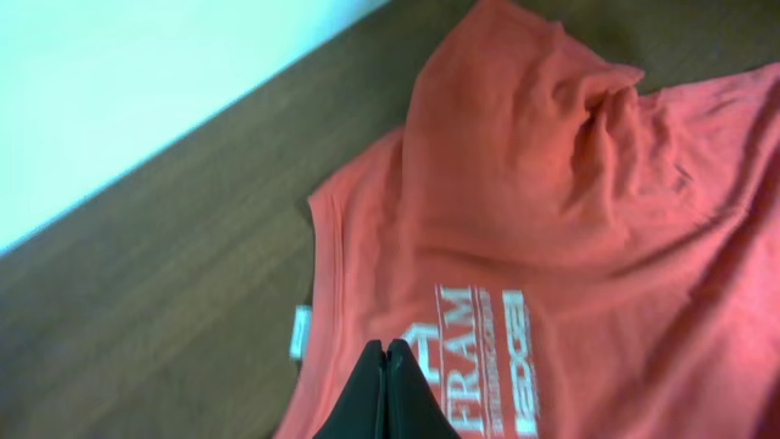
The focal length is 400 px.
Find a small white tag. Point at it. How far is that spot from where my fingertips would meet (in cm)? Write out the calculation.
Where the fingertips would meet: at (387, 360), depth ≈ 9.5 cm
Small white tag: at (299, 332), depth ≈ 28.9 cm
Forward = object depth - fingertip depth = 28.9 - 9.5 = 19.4 cm
Right of the fingertips ≈ -6.7 cm
Down from the fingertips ≈ 4.8 cm
Straight-line distance = √(forward² + right² + down²) = √(19.4² + (-6.7)² + 4.8²) = 21.1 cm
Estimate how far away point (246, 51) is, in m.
0.342
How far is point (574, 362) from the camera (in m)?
0.290
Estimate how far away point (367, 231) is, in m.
0.319
